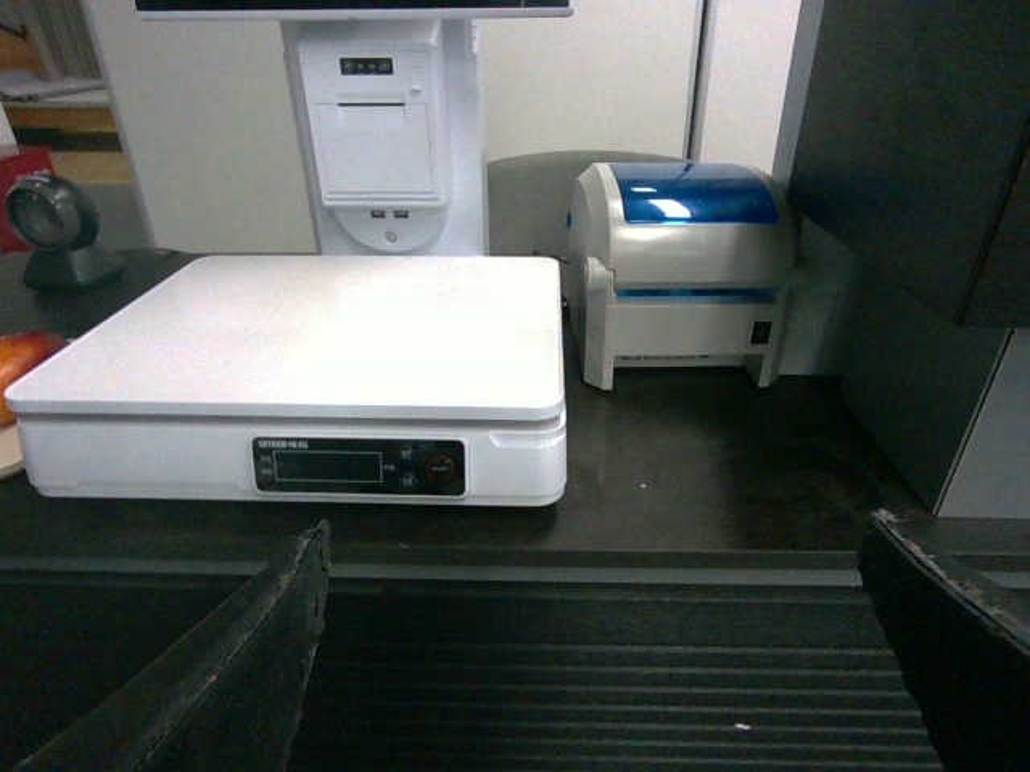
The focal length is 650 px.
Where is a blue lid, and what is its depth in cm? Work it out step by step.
Location: (663, 193)
Edge pixels: (622, 193), (768, 193)
Span in pixels = 768 - 622 = 146 px
Physical span: about 11.9 cm
Depth = focal length * physical span / span in pixels = 650 * 11.9 / 146 = 53.0 cm
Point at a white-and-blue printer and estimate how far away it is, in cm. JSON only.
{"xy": [681, 245], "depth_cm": 51.1}
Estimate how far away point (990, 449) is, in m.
0.399
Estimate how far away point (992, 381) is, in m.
0.369
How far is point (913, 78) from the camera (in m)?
0.347
